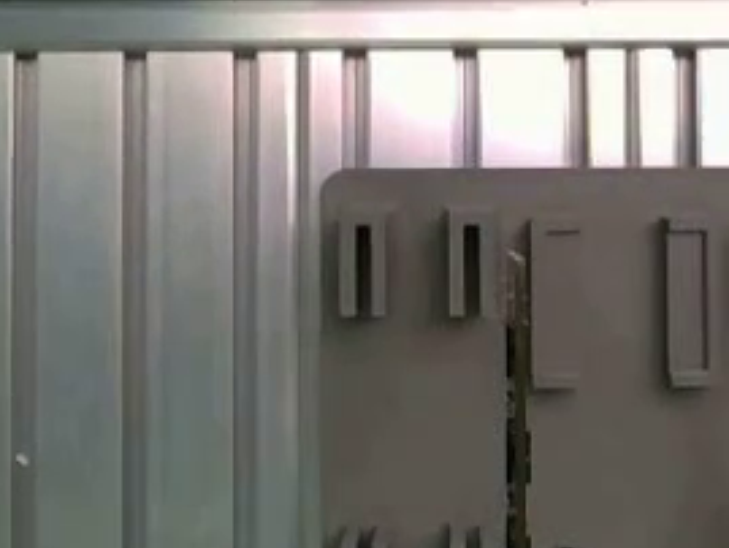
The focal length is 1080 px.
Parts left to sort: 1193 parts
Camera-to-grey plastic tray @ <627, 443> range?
0.376 meters.
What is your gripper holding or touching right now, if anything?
Nothing that I can see
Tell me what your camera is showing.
A grey plate with raised slots lies on a shiny, grooved metal surface, with a thin, dark, uneven strip standing out against the plate.
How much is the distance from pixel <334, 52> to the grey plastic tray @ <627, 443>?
0.172 meters.
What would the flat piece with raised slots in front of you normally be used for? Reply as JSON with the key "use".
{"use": "holding parts in place"}
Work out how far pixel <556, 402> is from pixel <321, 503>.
0.090 meters.
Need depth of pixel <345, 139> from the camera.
0.383 meters.
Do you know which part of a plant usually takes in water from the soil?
The roots
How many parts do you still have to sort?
1193 parts
